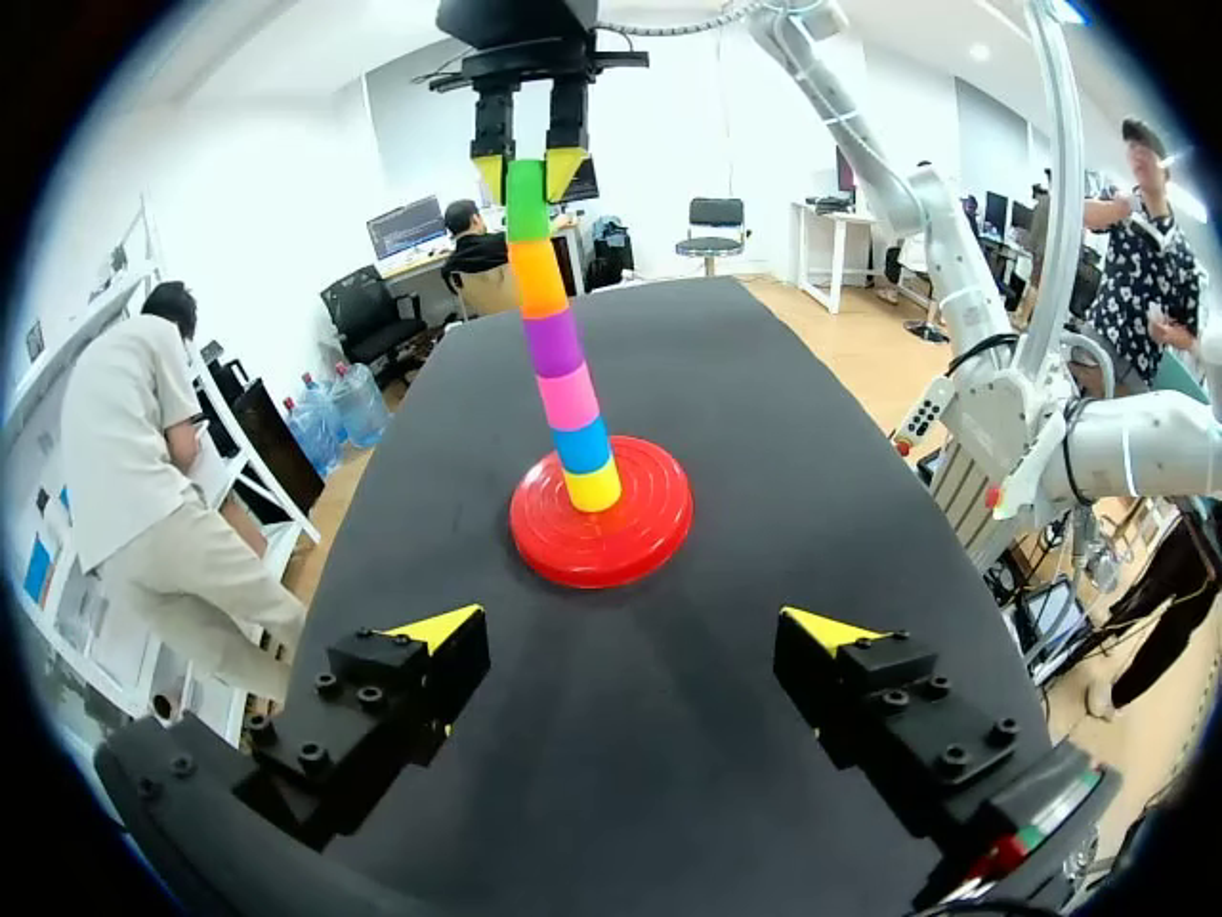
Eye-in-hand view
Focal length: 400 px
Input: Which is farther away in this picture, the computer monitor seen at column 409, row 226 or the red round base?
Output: computer monitor
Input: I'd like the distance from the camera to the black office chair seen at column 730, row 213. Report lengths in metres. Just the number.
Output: 2.158
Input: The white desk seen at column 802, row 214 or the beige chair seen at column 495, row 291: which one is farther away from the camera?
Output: white desk
